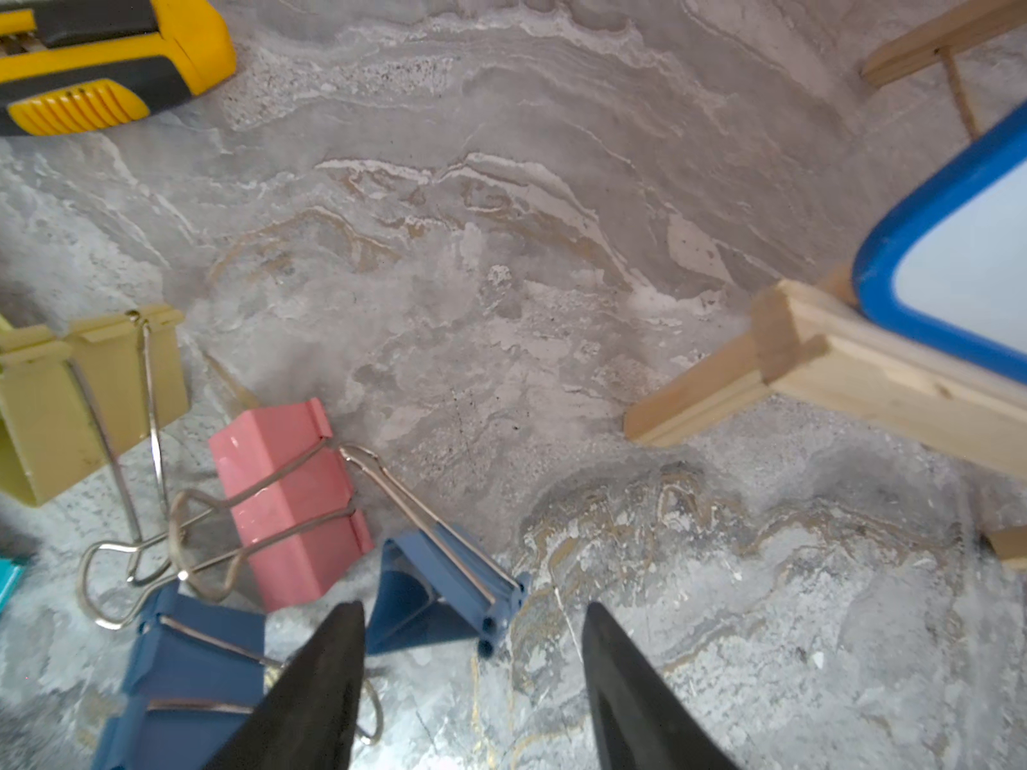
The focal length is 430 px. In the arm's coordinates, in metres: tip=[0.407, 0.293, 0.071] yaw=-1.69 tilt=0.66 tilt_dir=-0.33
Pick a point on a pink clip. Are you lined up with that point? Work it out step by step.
Pink clip: at (299, 568)
Where the gripper would land, going straight down: (472, 617)
Offset right in the image ≈ -0.044 m
Offset up in the image ≈ 0.007 m
Image right, in the arm's axes = (cos(yaw), sin(yaw)) = (cos(-1.69), sin(-1.69)) = (-0.119, -0.993)
Image up, in the arm's axes = (-sin(yaw), cos(yaw)) = (0.993, -0.119)
Move = offset right · image right + offset up · image up = -0.044 · (-0.119, -0.993) + 0.007 · (0.993, -0.119) = (0.012, 0.043) m
New position = tip + move = (0.407, 0.293) + (0.012, 0.043) = (0.419, 0.336) m
Length of the move = √(0.012² + 0.043²) = 0.045 m
Lined up (within 0.02 m)? 0.045 ≥ 0.02, so no
